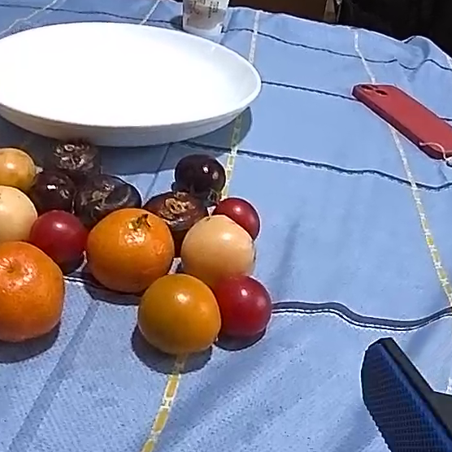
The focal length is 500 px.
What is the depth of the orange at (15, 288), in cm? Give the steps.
True span: about 4.6 cm
Edge pixels: (15, 241), (15, 341)
Span in pixels = 341 - 241 = 100 px
Distance from the camera = focal length * true span / span in pixels = 500 * 4.6 / 100 = 23.0 cm
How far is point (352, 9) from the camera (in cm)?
127.2
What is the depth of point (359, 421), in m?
0.203
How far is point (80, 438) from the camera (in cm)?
19.2
